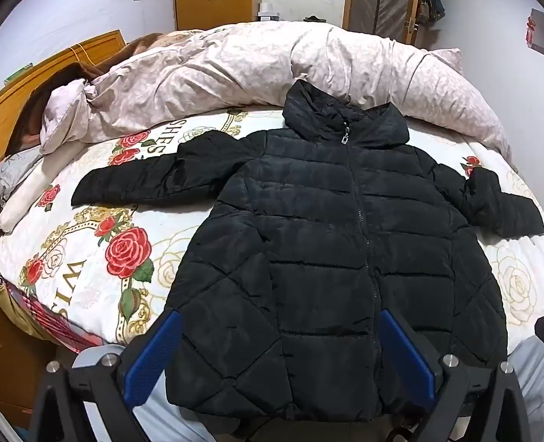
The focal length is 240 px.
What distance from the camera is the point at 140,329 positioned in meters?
0.248

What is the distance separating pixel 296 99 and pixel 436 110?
462mm

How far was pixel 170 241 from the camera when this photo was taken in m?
0.348

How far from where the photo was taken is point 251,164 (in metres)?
0.402

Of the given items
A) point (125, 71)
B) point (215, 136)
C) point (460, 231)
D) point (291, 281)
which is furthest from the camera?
point (125, 71)

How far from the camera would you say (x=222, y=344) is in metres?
0.205

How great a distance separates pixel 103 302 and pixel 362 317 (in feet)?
1.190

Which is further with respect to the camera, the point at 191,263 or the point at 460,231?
the point at 460,231

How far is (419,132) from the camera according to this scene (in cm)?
61.6

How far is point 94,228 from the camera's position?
0.365 metres

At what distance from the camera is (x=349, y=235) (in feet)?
1.036

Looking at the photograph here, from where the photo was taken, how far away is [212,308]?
23.2 centimetres

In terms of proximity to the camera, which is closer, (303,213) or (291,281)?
(291,281)

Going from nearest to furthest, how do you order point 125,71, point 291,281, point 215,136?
point 291,281 < point 215,136 < point 125,71

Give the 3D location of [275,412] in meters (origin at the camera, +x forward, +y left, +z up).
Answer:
(0.181, -0.002, -0.193)

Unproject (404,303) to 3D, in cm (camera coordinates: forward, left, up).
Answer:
(24.6, -16.6, -10.0)

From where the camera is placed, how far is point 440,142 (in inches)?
22.91

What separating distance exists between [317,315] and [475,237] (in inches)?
13.49

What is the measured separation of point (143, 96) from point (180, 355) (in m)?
0.729

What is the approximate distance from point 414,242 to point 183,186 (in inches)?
15.03

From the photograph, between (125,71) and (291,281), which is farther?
(125,71)

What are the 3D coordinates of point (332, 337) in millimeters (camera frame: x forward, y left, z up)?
(231, -67, -129)

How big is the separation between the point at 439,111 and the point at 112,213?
0.927 meters
